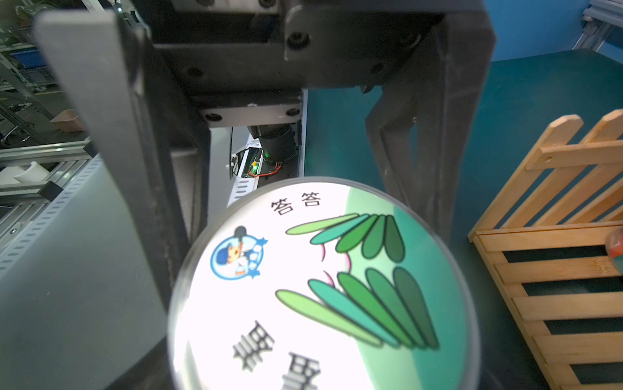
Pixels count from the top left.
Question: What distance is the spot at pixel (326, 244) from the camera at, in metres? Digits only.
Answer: 0.070

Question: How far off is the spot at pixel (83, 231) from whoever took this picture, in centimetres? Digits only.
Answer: 38.0

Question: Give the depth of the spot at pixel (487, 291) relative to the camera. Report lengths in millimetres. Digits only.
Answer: 249

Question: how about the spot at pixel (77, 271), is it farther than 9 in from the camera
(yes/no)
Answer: yes

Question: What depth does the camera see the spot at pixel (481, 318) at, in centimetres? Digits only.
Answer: 23.4

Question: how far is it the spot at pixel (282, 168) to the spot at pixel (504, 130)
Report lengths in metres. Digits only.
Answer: 0.423

